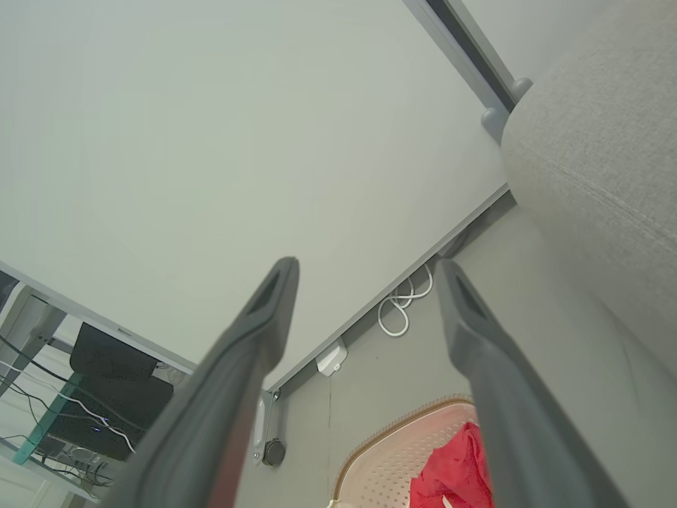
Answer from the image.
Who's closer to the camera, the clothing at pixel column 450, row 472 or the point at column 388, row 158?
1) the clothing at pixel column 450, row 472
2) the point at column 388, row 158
1
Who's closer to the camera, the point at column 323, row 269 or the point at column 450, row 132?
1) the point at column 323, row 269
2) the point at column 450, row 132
2
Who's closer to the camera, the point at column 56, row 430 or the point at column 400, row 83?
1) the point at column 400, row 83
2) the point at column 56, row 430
1
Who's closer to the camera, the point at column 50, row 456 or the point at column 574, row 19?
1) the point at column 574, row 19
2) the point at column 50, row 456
1
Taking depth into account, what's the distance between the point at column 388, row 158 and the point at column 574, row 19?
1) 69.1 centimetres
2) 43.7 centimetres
2
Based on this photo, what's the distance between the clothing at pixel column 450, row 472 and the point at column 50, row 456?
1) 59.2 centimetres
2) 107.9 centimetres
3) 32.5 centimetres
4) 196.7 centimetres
4
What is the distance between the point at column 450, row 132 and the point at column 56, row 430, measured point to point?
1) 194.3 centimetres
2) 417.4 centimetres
1
